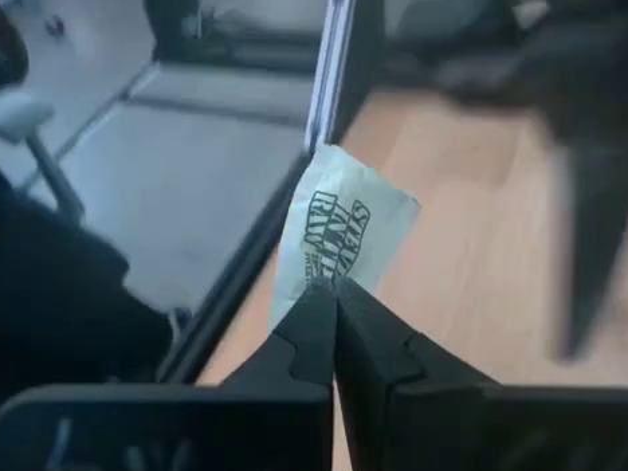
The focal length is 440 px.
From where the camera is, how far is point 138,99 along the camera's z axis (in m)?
2.344

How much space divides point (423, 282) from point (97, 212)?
1782 millimetres

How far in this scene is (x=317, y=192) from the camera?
11.9cm

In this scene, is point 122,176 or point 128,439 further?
point 122,176

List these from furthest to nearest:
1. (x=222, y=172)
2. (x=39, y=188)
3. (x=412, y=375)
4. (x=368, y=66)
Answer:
(x=39, y=188) → (x=222, y=172) → (x=368, y=66) → (x=412, y=375)

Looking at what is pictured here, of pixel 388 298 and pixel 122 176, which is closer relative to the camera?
pixel 388 298

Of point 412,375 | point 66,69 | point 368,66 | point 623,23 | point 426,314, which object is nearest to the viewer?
point 412,375

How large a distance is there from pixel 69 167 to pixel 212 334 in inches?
83.09

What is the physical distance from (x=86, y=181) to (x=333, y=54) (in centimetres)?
187.3

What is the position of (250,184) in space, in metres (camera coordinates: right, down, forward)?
(-0.259, -0.205, 1.743)

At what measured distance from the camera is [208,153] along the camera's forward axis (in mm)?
1919

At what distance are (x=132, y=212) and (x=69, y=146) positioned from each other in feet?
2.475

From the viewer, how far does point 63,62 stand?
2.850 metres

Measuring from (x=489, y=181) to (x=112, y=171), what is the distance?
194.5cm

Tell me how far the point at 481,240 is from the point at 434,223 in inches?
1.35

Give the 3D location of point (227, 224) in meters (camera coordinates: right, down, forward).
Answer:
(-0.326, -0.040, 1.616)

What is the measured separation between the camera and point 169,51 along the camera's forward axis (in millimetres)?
537

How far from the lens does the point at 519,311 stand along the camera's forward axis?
270 mm

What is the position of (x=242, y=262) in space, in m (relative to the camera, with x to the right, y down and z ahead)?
(-0.054, 0.020, 0.323)

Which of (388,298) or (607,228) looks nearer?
(607,228)

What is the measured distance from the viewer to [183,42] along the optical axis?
52.4 cm

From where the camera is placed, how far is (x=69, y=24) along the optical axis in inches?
128.64

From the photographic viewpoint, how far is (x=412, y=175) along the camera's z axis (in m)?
0.359
